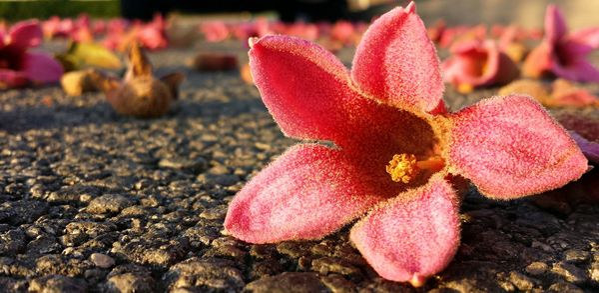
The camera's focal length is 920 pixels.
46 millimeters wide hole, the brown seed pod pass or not yes
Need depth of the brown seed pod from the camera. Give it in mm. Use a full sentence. From where the picture was taken, the brown seed pod is about 261 millimeters away.
